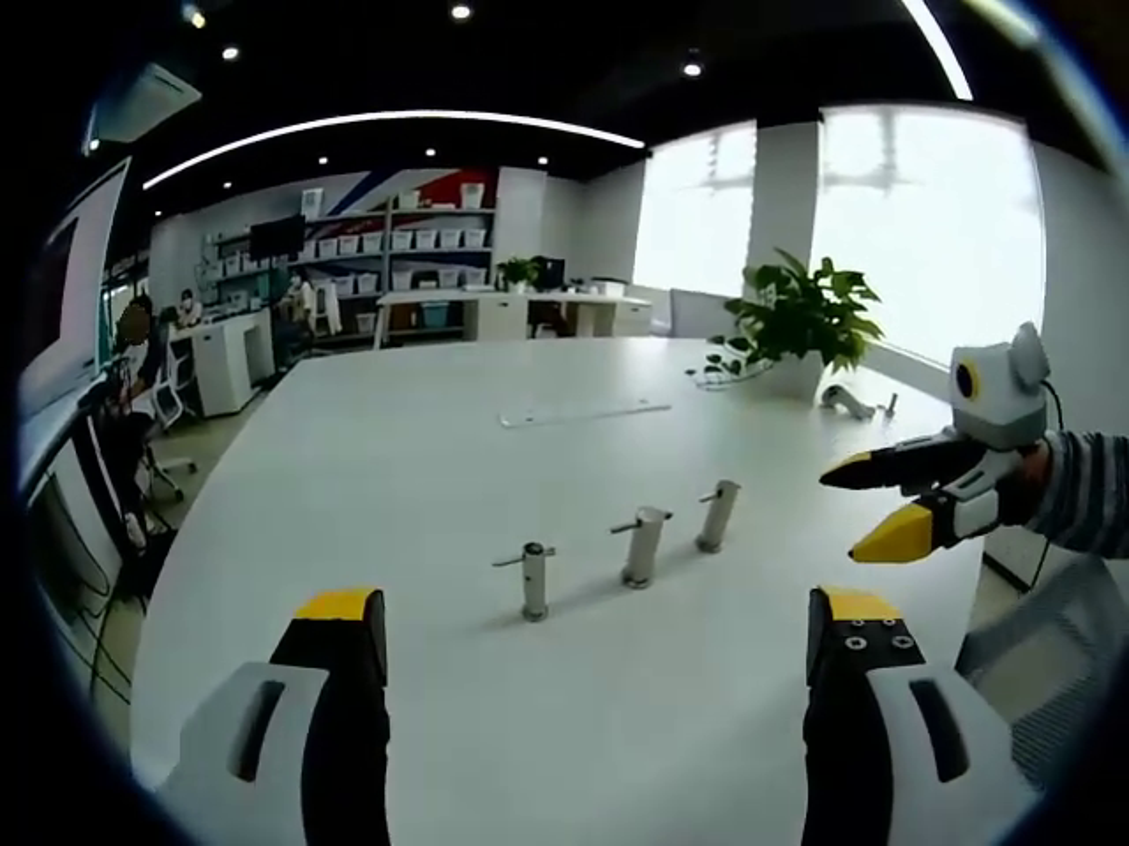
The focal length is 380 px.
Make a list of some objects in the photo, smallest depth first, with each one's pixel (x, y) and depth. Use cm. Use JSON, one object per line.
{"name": "white desk", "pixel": [597, 566], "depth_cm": 28.8}
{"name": "green potted plant", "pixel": [801, 321], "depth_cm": 73.7}
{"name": "white office chair", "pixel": [694, 314], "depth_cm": 174.4}
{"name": "white desk", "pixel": [489, 316], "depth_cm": 273.1}
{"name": "green potted plant", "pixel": [514, 274], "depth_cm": 318.1}
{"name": "white storage bin", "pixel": [371, 242], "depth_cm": 381.1}
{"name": "white storage bin", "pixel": [401, 240], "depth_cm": 398.1}
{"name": "white storage bin", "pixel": [426, 238], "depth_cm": 414.3}
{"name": "white storage bin", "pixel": [471, 194], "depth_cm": 426.4}

